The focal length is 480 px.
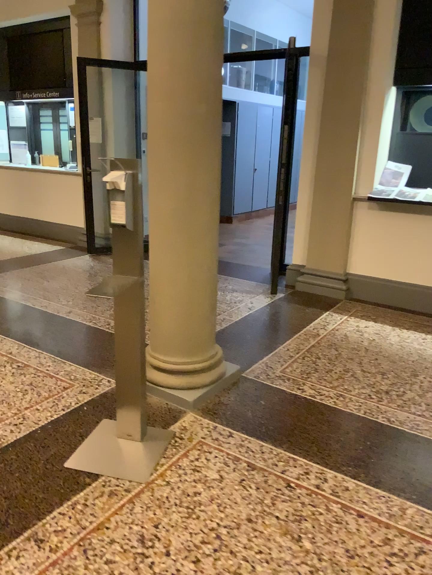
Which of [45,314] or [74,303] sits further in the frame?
[74,303]

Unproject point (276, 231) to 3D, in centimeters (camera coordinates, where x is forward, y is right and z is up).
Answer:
(486, 62, 50)

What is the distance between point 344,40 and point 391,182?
1324 millimetres

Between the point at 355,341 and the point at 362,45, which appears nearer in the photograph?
the point at 355,341

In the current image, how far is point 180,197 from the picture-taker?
249cm

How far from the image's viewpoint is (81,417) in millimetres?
2525

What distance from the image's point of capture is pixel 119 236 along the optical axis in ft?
6.72

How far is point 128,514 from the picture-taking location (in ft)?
6.22

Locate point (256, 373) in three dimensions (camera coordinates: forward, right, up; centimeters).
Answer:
(307, 26, -59)

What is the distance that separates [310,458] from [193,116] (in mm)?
1732

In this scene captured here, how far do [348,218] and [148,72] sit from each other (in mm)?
2737

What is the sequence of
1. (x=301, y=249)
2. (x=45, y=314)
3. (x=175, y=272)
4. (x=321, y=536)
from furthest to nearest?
1. (x=301, y=249)
2. (x=45, y=314)
3. (x=175, y=272)
4. (x=321, y=536)

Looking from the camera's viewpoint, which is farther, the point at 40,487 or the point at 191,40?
the point at 191,40

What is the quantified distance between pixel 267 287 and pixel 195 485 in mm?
2885

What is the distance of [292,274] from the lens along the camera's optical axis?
4.92m

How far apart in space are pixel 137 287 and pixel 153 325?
650 mm

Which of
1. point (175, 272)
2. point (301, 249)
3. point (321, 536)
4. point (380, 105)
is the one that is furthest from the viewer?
point (301, 249)

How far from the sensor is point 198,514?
1.91m

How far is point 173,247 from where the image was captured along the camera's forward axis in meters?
2.58

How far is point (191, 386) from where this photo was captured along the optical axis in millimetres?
2734

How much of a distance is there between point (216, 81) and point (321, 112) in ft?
7.70

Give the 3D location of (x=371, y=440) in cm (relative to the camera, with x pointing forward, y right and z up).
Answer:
(241, 78, -80)

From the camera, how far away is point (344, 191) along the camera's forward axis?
4488 mm
